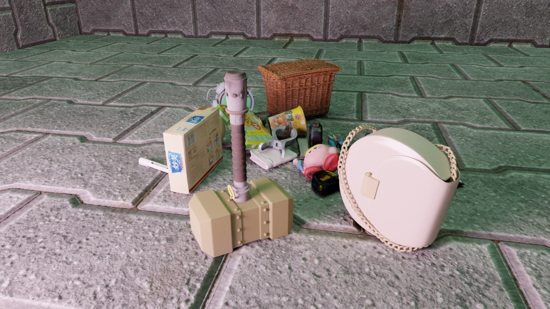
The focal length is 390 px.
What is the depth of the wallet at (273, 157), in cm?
108.2
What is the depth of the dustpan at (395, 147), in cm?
102.4
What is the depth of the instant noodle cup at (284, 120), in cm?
122.6
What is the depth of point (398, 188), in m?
0.70
